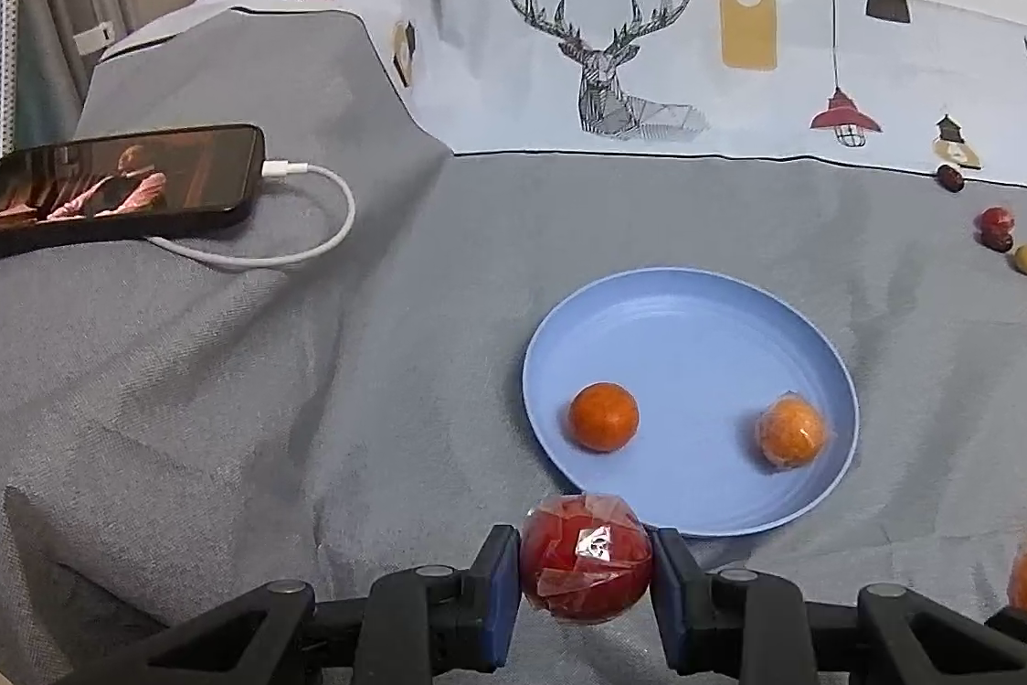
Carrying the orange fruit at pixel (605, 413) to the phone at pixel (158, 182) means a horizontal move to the left in the frame.
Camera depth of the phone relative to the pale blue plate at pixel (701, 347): closer.
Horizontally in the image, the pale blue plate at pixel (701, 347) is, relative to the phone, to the right.
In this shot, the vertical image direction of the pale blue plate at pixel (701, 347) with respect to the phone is down.
